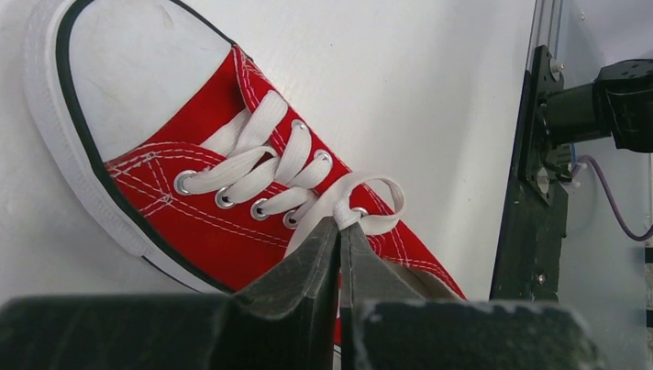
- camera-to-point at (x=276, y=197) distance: 17.0 centimeters
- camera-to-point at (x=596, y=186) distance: 56.7 centimeters
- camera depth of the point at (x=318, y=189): 17.5 centimeters
